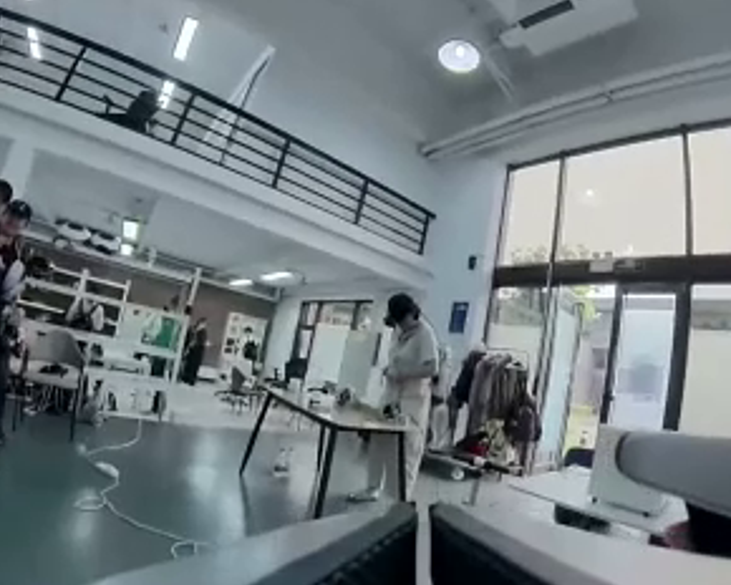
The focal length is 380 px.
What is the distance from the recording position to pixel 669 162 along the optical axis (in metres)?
3.517

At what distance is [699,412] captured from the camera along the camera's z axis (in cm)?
271.4

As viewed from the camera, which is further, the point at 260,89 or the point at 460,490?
the point at 260,89

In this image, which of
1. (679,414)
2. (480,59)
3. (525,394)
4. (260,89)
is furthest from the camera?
(260,89)

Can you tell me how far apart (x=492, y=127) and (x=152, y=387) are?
544.1 centimetres

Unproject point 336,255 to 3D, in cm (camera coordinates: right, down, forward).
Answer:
(-38.6, -48.2, 503.7)

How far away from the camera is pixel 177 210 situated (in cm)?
452.9

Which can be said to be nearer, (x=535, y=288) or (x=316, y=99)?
(x=535, y=288)

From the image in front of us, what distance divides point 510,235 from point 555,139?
151.8 centimetres

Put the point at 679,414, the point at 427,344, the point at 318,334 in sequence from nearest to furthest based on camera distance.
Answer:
the point at 427,344
the point at 679,414
the point at 318,334

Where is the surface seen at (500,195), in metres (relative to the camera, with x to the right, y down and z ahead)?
(1.927, -1.439, 5.217)

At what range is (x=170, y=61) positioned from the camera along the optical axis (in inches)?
240.45

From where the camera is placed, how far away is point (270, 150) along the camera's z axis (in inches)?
193.86

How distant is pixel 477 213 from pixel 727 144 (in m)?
3.379

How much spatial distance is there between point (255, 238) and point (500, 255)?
3.326m

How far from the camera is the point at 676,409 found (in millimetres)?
2871

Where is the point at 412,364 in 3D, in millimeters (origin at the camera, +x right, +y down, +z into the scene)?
(309, 487, 2520)

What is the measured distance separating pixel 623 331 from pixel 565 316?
0.776 meters

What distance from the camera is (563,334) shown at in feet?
13.793

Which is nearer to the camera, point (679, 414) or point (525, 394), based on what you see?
point (679, 414)

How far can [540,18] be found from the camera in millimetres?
3061

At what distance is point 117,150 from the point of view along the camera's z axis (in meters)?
3.630

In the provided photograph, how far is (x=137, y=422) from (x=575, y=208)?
5736 mm
